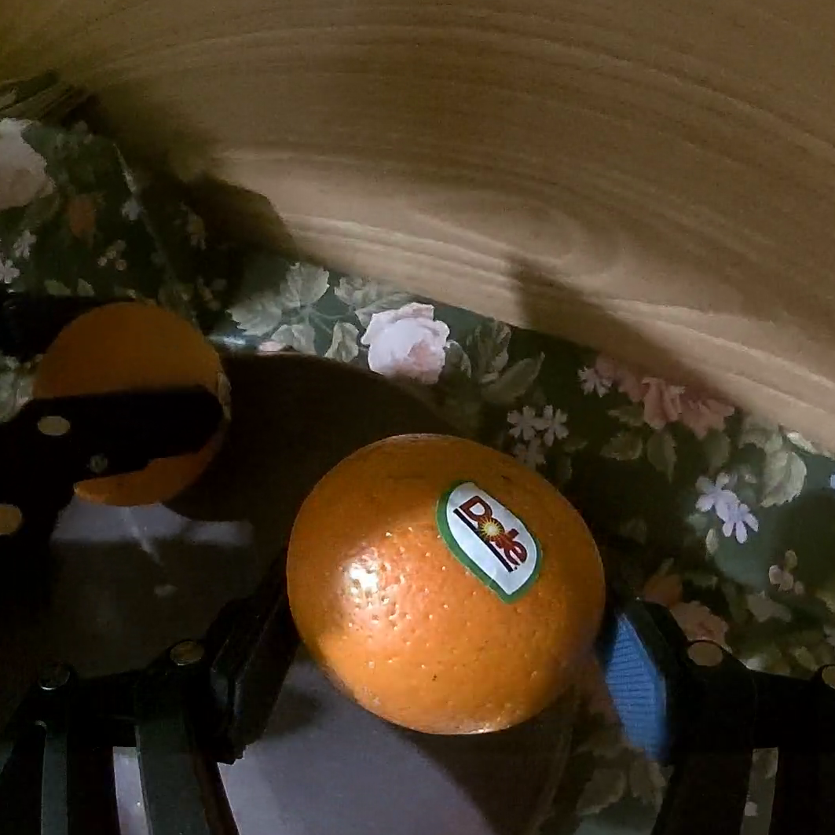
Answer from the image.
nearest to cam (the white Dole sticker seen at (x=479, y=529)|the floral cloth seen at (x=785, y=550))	The white Dole sticker.
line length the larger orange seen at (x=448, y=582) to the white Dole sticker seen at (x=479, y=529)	1.0 cm.
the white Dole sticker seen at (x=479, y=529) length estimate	2.1 cm.
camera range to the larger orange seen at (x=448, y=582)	7.3 cm.
